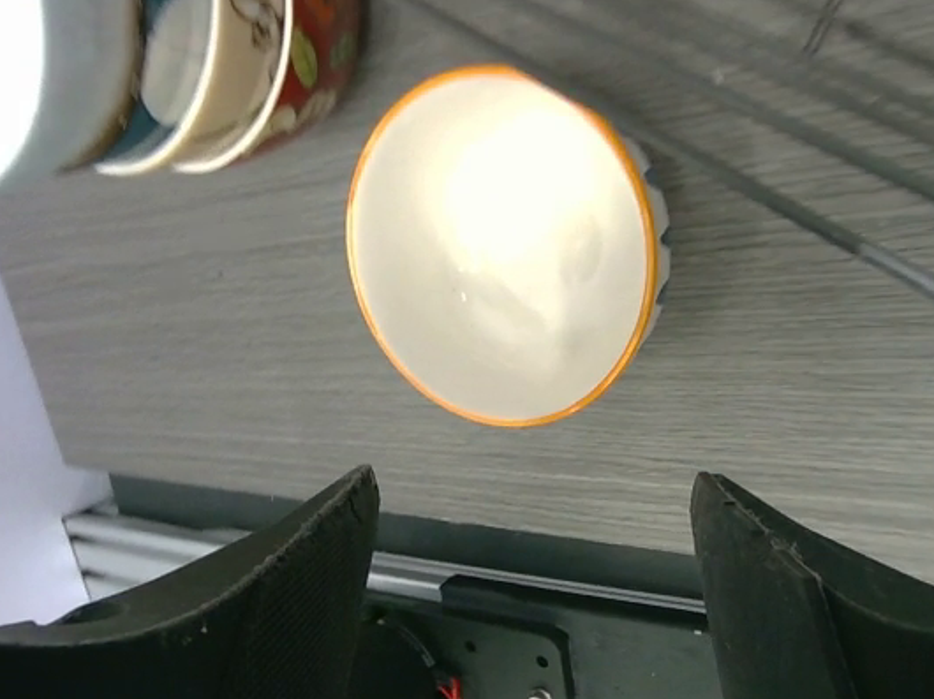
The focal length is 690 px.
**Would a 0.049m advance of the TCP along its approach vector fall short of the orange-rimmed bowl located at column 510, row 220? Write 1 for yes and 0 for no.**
1

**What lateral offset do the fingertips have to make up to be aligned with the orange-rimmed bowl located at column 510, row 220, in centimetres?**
left by 1.2cm

